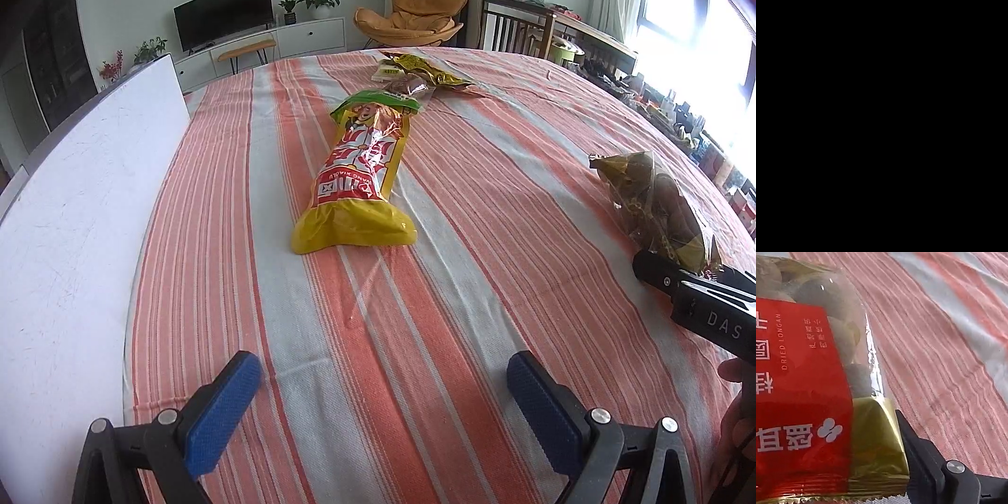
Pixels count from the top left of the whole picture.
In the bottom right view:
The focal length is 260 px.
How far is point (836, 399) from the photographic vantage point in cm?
8.0

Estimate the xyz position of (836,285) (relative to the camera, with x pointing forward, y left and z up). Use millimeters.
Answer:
(108, 19, 41)

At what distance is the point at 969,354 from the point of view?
169 mm

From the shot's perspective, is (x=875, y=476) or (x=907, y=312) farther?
(x=907, y=312)

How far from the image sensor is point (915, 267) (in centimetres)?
20.8

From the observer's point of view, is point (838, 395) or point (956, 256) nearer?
point (838, 395)

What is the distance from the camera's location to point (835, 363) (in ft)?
0.285

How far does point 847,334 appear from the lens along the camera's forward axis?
9.6 cm

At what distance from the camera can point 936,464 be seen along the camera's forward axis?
0.085 metres

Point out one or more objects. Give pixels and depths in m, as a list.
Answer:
- dried longan bag (797, 370): 0.079 m

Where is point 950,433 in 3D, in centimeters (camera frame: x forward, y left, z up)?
(13.5, -3.8, -3.0)

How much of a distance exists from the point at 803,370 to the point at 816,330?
0.018 m

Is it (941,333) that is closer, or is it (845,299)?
(845,299)

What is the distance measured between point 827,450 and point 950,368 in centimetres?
10.4

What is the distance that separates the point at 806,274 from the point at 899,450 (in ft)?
0.269

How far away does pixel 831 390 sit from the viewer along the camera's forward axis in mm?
81

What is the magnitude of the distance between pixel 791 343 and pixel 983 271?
0.228 meters

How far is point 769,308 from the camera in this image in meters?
0.086
